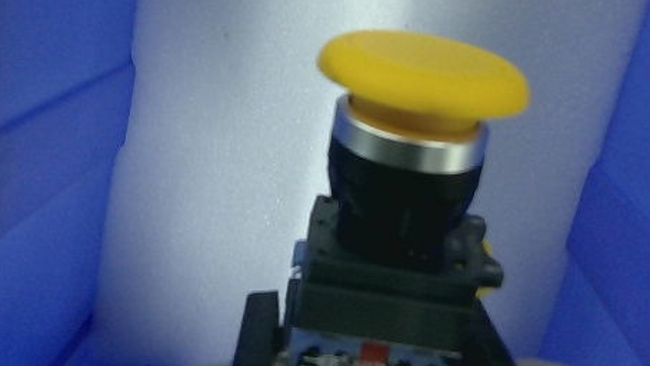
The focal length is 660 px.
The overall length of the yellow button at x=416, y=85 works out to 4.2 cm.
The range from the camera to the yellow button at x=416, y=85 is 12.9 cm.
